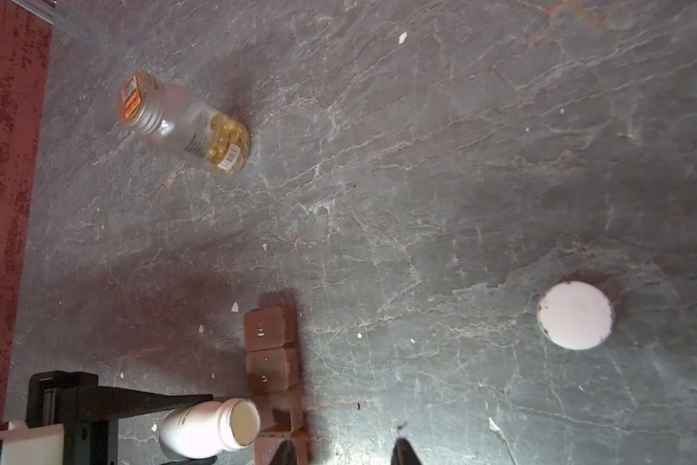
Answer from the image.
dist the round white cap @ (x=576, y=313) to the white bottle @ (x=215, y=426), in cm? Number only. 21.6
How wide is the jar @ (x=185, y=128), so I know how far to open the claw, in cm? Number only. 4.6
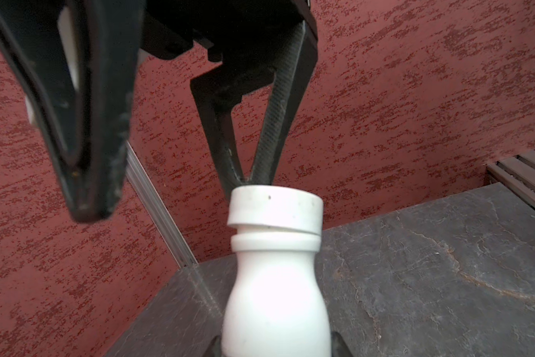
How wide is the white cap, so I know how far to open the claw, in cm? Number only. 1.1
